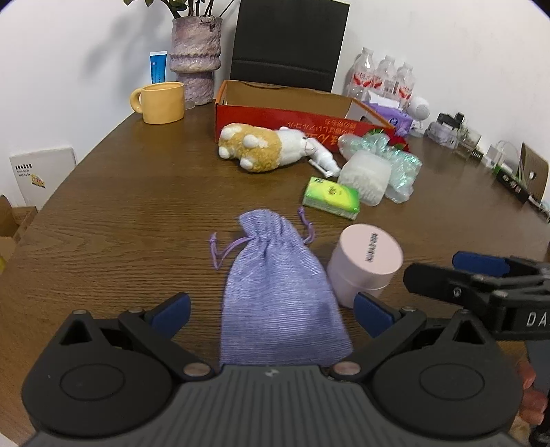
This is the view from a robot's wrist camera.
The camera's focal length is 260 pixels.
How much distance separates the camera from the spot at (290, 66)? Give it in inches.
Around 20.6 inches

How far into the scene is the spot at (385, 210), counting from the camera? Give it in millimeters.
Around 330 millimeters

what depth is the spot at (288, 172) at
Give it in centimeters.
Around 36.7 centimeters

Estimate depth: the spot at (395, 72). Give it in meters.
Around 0.612 meters

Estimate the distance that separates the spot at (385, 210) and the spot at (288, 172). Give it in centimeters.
Around 14.9 centimeters

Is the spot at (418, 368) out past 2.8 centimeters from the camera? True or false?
True

